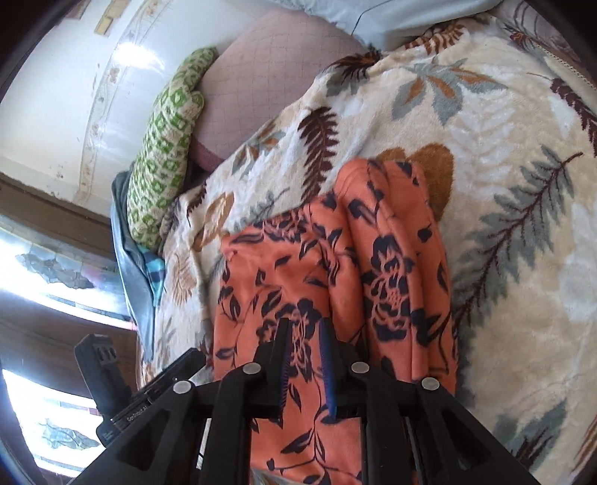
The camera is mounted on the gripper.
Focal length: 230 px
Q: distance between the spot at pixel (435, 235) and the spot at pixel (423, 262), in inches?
Approx. 1 in
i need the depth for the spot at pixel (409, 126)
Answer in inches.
Approx. 8 in
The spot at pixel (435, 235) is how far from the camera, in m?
Approx. 0.14 m
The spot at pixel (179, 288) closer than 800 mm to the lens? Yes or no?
Yes
